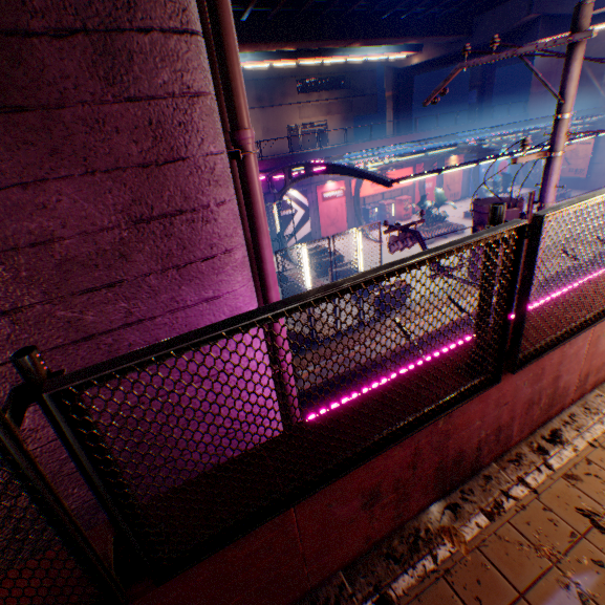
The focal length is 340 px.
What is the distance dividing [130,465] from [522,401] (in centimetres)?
361

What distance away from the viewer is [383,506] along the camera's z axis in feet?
8.01

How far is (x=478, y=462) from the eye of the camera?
9.65 feet

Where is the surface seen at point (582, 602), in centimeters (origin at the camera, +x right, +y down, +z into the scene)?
(177, 189, 222)

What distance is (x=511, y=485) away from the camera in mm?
2895

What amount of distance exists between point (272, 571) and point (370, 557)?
2.76 ft

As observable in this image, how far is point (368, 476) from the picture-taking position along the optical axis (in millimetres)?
2209

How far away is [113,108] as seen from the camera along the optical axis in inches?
86.0

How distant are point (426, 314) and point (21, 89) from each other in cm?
1665

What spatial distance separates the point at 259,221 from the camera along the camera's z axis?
3413mm

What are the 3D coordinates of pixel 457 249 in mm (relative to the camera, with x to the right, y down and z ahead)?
(820, -287, 1779)

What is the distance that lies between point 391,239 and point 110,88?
785cm

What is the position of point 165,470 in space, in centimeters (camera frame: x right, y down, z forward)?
(-141, 171, 347)

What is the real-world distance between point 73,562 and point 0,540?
6.42ft

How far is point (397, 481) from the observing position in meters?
2.41

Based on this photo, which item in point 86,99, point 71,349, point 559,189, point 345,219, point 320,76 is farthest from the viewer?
point 320,76

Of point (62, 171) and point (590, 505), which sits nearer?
point (62, 171)

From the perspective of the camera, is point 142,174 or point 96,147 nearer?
point 96,147

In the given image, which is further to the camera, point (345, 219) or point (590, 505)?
point (345, 219)

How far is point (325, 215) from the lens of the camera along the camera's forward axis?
27749 mm

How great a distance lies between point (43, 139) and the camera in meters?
2.08

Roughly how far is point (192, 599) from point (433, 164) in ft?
104

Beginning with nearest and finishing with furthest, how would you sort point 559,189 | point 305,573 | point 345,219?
point 305,573 < point 345,219 < point 559,189
